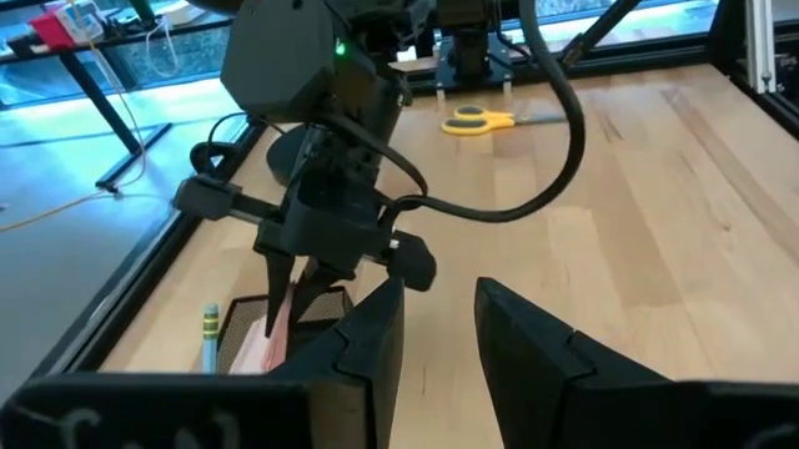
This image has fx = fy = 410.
> Horizontal and vertical move so the jaws point at the pencil?
Left by 122 mm, then down by 70 mm.
> The pencil: how far in front of the fingers, along the direction the hand points?
~109 mm.
